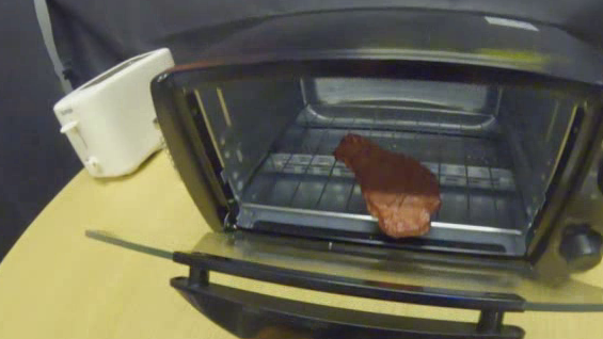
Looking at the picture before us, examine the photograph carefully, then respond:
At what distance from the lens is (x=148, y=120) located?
1.674ft

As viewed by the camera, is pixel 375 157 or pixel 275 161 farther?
pixel 275 161

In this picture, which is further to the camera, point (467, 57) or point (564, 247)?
point (564, 247)

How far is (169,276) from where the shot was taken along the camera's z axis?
0.309 metres

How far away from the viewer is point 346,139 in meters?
0.330

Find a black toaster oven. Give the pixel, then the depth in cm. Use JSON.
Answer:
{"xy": [601, 135], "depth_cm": 13.6}

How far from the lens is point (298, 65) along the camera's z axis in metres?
0.191

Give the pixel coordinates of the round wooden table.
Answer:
[66, 327]

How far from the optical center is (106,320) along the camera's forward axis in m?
0.265

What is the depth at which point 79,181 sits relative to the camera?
0.541m

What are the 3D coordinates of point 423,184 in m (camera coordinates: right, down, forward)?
(0.095, 0.013, 0.259)

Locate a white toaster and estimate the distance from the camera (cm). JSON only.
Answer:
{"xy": [115, 115], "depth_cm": 44.3}

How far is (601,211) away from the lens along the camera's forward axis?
0.160 m

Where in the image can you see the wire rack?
(302, 184)

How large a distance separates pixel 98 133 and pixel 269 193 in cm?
30.6

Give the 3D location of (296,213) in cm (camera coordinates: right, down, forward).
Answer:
(-0.5, 4.4, 30.1)

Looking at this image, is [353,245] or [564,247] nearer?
[564,247]

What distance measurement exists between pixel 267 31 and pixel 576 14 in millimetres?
514

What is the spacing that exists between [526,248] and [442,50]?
0.604 feet

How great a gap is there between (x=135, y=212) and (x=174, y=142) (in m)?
0.222

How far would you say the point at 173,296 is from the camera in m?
0.286
